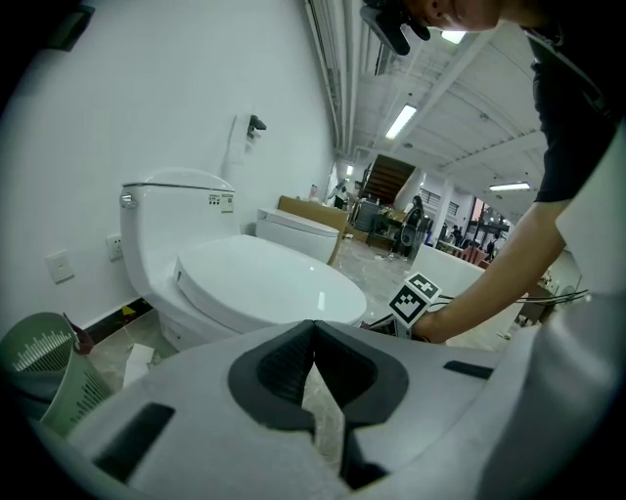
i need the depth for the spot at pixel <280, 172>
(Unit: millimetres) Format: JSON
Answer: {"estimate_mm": 1502}
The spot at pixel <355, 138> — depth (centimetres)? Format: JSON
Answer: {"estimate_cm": 332.5}
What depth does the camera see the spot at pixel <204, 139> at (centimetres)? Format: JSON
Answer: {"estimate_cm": 55.7}
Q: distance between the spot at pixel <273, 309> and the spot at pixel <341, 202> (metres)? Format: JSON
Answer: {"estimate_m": 4.243}
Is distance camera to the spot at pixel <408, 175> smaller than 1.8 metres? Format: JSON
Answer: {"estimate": false}
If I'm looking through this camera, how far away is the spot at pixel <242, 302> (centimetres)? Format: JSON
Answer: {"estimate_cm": 22.0}
